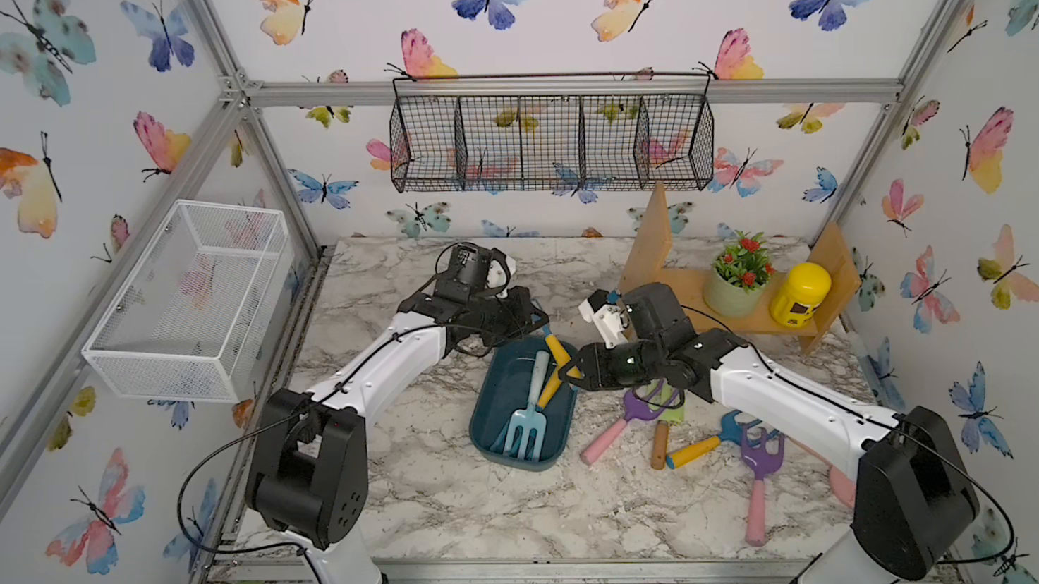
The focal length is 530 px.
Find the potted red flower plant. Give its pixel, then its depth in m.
(746, 251), 0.901 m
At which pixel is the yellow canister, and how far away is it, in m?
(805, 286), 0.921 m
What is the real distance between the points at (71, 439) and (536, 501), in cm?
62.8
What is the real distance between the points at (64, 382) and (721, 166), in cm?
110.8
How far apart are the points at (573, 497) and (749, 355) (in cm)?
41.9
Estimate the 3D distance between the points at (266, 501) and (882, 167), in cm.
118.2
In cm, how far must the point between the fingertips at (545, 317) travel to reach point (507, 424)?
21.1
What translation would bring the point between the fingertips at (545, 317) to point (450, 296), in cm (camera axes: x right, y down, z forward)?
-12.9, -3.4, -17.2
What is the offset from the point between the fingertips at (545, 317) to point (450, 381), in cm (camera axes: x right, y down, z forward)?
-18.0, 12.5, 13.3
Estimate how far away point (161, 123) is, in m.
0.80
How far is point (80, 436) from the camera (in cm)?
65.3
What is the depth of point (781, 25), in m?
0.90
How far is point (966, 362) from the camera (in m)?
0.81
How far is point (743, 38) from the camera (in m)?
0.91
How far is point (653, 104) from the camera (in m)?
0.95
